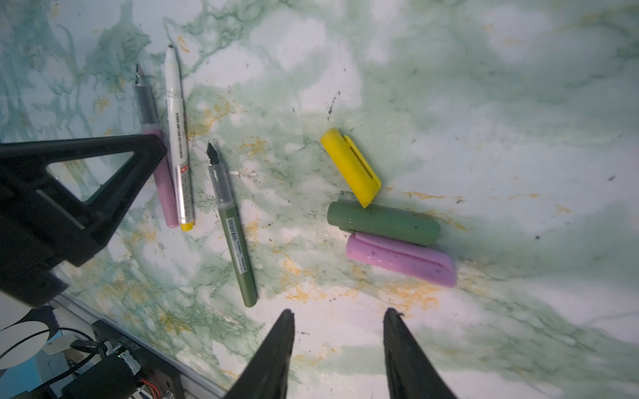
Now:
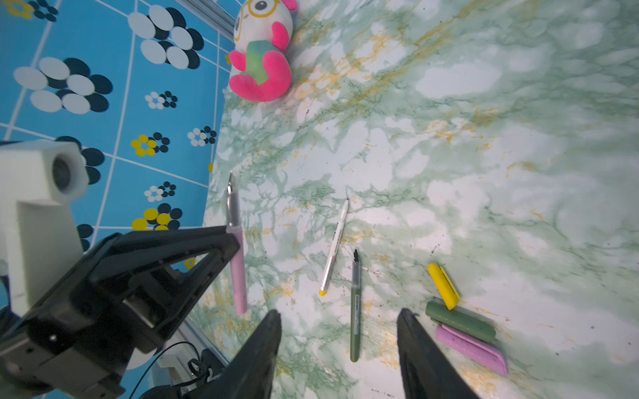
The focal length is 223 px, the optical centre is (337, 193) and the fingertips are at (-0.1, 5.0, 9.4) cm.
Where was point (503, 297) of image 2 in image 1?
[453, 163]
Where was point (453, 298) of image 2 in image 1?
[370, 186]
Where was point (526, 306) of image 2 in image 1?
[493, 170]
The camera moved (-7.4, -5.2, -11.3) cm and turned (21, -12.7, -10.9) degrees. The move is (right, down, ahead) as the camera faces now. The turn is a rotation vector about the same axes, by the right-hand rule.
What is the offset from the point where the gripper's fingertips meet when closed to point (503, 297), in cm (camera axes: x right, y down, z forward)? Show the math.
Same point in image 1: (453, 163)
Lens distortion: small
With the camera's turn undone = (453, 163) rotated by (-21, 12.7, 10.9) degrees = (528, 281)
Disparity in x = 528 - 503 = 25 px
Pixels from centre = 528 - 337 = 191 px
Depth = (focal length · move right - pixels from centre · move ahead) / disparity = (223 · (-7.4) - 191 · (-11.3)) / 25 = (-1650.2 - (-2158.3)) / 25 = 508.1 / 25 = 20.3 cm
Right of the camera ≈ 15.0 cm
Down from the camera ≈ 8.9 cm
From the fingertips = (right, down, depth) - fingertips = (15.0, 8.9, 20.3) - (-0.1, 5.0, 9.4) = (15.1, 3.9, 10.9) cm
Between the fingers? no
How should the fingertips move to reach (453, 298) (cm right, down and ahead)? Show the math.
Same point in image 1: (370, 186)
Lens distortion: small
With the camera's turn undone = (370, 186) rotated by (-21, 12.7, 10.9) degrees = (420, 285)
Disparity in x = 420 - 453 = -33 px
Pixels from centre = 420 - 337 = 83 px
Depth = (focal length · move right - pixels from centre · move ahead) / disparity = (223 · (-7.4) - 83 · (-11.3)) / (-33) = (-1650.2 - (-937.9)) / (-33) = -712.3 / (-33) = 21.6 cm
Right of the camera ≈ 11.2 cm
Down from the camera ≈ 9.5 cm
From the fingertips = (right, down, depth) - fingertips = (11.2, 9.5, 21.6) - (-0.1, 5.0, 9.4) = (11.3, 4.5, 12.2) cm
Between the fingers? no
